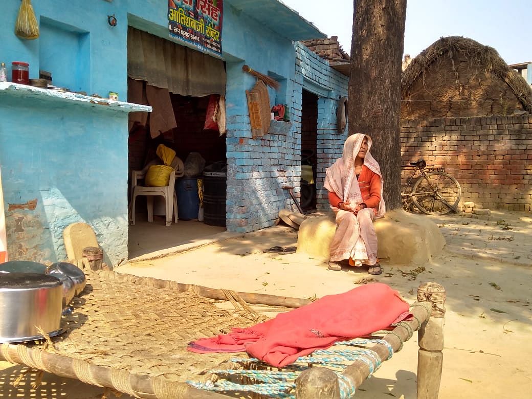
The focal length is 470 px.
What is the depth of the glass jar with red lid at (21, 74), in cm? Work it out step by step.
Endpoints: (20, 61), (20, 84)
Real size ≈ 18.6 cm
Apparent size = 84 - 61 = 23 px
Distance from the camera = focal length * real size / apparent size = 470 * 18.6 / 23 = 380.1 cm
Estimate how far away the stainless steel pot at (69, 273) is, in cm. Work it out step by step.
Endpoints: (52, 263), (83, 290)
Real size ≈ 24.3 cm
Apparent size = sqrt((83 - 52)^2 + (290 - 263)^2) = 41 px
Distance from the camera = focal length * real size / apparent size = 470 * 24.3 / 41 = 278.6 cm
